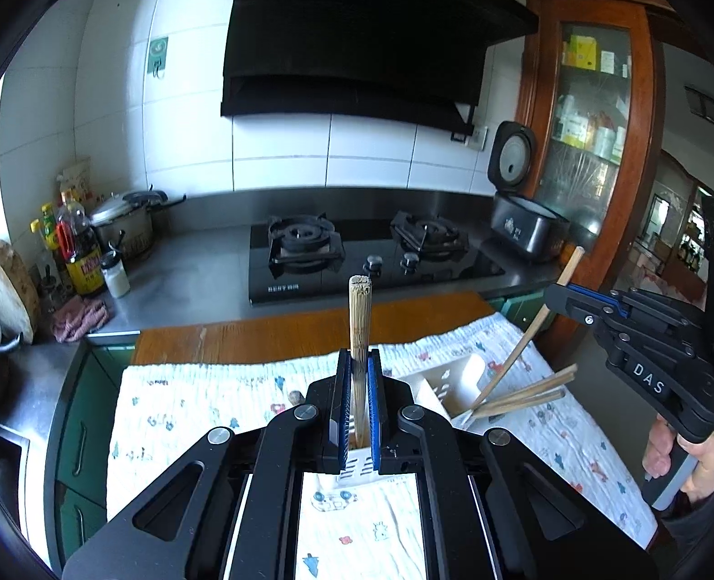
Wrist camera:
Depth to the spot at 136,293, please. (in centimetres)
Roughly 54.3 centimetres.
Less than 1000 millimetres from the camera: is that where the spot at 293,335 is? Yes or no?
Yes.
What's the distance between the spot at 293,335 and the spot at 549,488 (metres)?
Roughly 0.482 metres.
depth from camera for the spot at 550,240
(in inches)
Roughly 32.5 inches.
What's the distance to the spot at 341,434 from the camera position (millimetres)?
Roughly 75 millimetres.
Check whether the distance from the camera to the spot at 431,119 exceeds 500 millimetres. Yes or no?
Yes.
